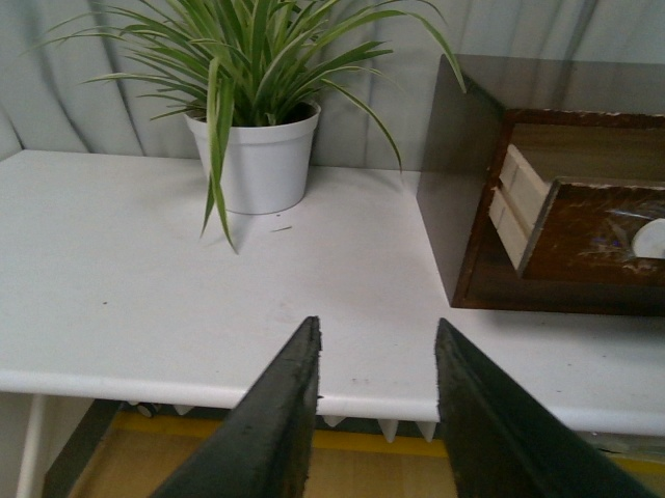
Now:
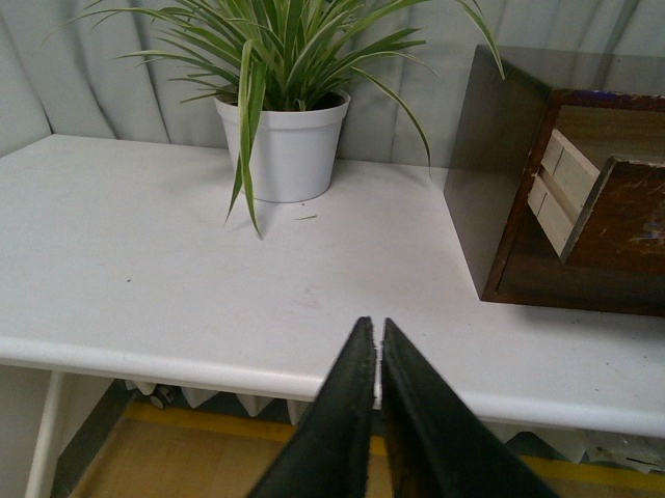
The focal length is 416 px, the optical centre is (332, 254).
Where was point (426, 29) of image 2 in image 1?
[393, 39]
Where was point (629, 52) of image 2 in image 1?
[587, 57]
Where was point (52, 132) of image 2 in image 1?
[22, 148]
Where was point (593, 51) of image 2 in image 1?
[554, 57]
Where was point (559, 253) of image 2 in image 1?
[516, 267]
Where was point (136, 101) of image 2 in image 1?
[107, 115]
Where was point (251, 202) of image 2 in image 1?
[225, 218]
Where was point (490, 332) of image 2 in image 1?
hidden
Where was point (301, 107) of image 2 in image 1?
[271, 121]
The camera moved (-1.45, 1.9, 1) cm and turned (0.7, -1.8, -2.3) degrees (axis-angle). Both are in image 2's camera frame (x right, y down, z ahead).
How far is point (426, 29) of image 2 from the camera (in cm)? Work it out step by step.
Same point in image 1: (393, 39)
Lens distortion: small
With the camera's turn undone = (393, 39) rotated by (-0.7, 1.8, 2.3) degrees = (414, 47)
Disparity in y = 47 - 29 = 18 px
Pixels from centre = 47 - 254 = -207 px
Depth = (focal length * move down - pixels from centre * move ahead) / disparity = (416 * 1.9 - (-207) * 1) / 18 = (790.4 - (-207)) / 18 = 997.4 / 18 = 55.4 cm
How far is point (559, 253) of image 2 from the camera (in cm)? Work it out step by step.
Same point in image 1: (516, 267)
Lens distortion: small
With the camera's turn undone = (516, 267) rotated by (-0.7, 1.8, 2.3) degrees = (531, 280)
Disparity in x = 531 - 559 = -28 px
Pixels from centre = 531 - 332 = 199 px
Depth = (focal length * move right - pixels from centre * move ahead) / disparity = (416 * (-1.45) - 199 * 1) / (-28) = (-603.2 - 199) / (-28) = -802.2 / (-28) = 28.7 cm
